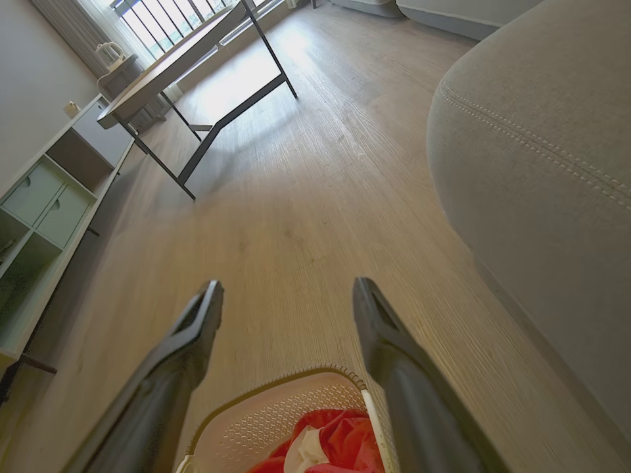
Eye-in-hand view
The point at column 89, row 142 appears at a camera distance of 176.0 centimeters.
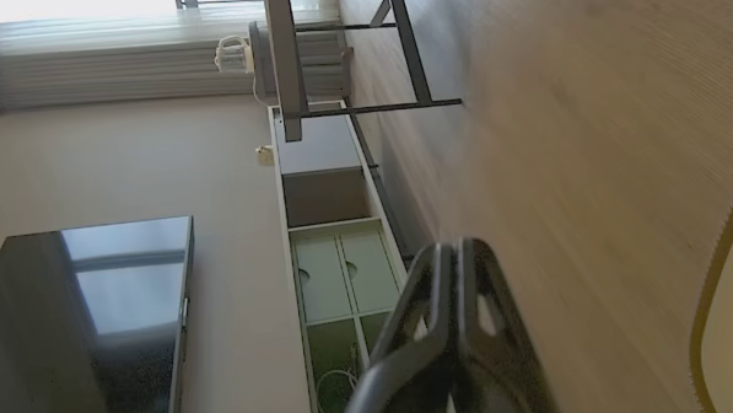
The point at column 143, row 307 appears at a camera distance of 215.1 centimeters.
